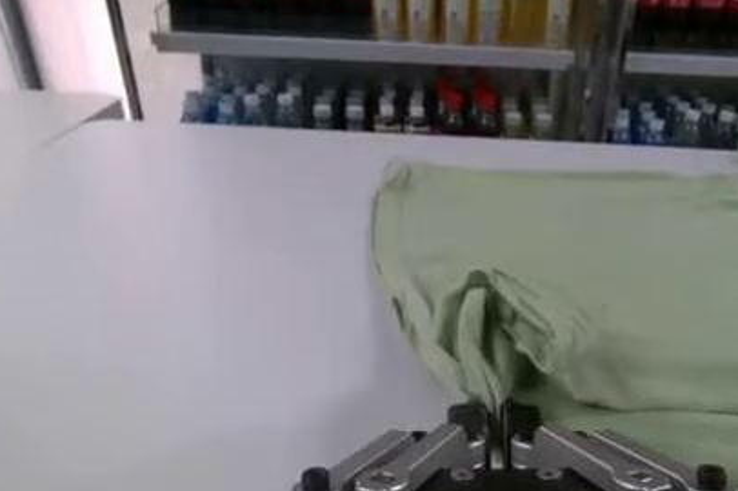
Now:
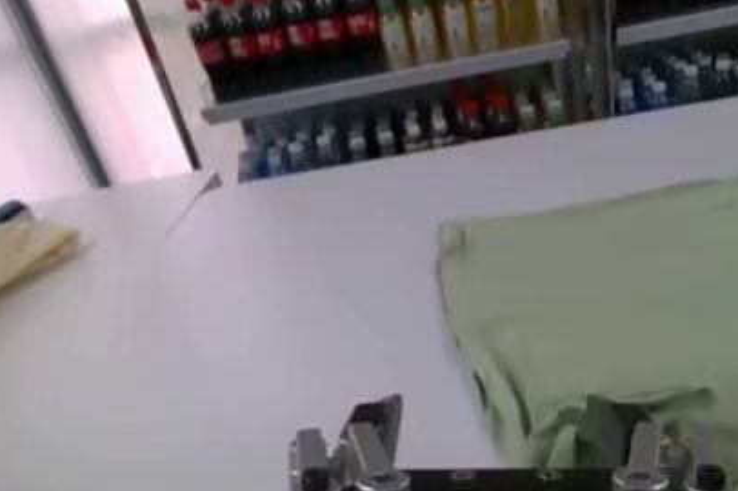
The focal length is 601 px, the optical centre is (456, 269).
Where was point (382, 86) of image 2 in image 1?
[364, 54]
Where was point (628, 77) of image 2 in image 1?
[626, 107]
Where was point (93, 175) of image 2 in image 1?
[27, 82]
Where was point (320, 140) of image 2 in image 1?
[282, 98]
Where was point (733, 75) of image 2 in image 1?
[734, 130]
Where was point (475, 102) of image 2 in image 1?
[460, 96]
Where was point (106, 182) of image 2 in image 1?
[37, 90]
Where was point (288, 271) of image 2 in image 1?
[140, 252]
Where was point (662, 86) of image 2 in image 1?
[660, 124]
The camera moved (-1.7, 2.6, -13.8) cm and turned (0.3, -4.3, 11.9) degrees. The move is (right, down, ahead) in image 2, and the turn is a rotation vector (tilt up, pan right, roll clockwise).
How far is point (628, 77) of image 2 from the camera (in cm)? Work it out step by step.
Same point in image 1: (626, 107)
Lens distortion: small
With the camera's turn undone = (626, 107) rotated by (-0.3, 4.3, -11.9) degrees = (637, 70)
Disparity in x = 637 − 628 = 9 px, too small to triangulate
Estimated depth ≈ 161.9 cm
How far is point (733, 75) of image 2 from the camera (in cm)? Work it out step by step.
Same point in image 1: (734, 130)
Lens distortion: small
With the camera's turn undone = (734, 130) rotated by (-0.3, 4.3, -11.9) degrees = (754, 67)
Disparity in x = 754 − 733 = 21 px
Pixels from centre = 754 − 456 = 298 px
Depth = (focal length × move right − pixels from centre × move ahead) ÷ disparity = (601 × (-1.7) − 298 × (-13.8)) ÷ 21 = (-1021.7 − (-4112.4)) ÷ 21 = 3090.7 ÷ 21 = 147.2 cm
